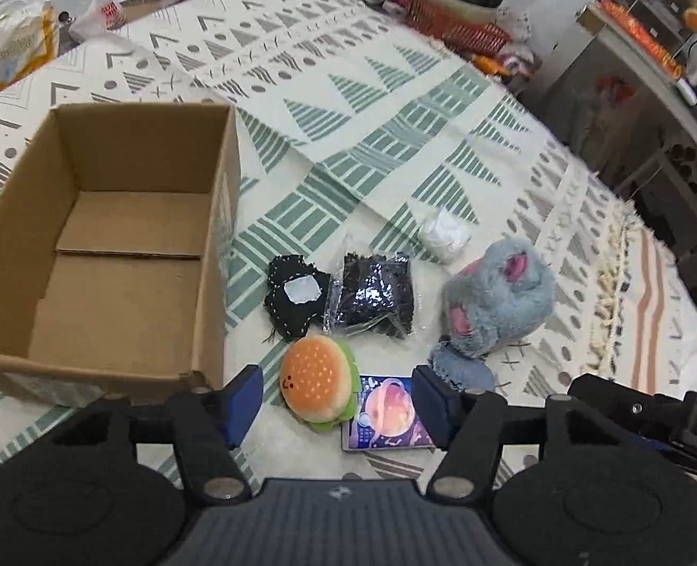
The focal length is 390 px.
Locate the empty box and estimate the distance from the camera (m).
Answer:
(95,265), 0.259 m

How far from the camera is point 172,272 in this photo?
0.27 meters

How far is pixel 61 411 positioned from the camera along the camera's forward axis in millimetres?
201

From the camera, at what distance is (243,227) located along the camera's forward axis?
31.5 cm

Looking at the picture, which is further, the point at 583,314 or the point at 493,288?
the point at 583,314

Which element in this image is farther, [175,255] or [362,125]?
[362,125]

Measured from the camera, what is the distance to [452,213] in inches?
13.54

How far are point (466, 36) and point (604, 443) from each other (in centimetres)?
70.9

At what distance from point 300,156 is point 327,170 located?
0.03 metres

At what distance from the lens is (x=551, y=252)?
16.59 inches

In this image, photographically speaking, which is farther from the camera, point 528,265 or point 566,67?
point 566,67

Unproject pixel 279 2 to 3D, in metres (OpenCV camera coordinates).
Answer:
(-0.108, -0.450, 0.506)

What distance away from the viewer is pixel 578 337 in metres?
0.37

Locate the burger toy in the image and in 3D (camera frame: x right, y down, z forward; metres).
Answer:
[317, 386], at (-0.019, 0.064, 0.237)

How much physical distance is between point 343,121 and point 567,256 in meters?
0.31

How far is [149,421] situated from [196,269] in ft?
0.71

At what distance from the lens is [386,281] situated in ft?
0.96

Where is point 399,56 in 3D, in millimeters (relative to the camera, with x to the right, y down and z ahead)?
(78, -340, 516)

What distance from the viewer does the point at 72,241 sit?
10.29 inches
